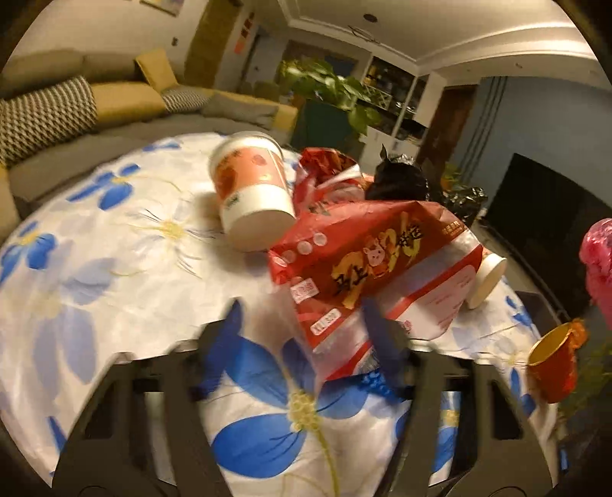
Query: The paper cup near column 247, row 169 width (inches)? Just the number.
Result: 2.0
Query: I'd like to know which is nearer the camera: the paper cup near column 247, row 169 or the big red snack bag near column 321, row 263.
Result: big red snack bag
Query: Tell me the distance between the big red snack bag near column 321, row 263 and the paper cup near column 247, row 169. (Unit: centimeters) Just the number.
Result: 10.4
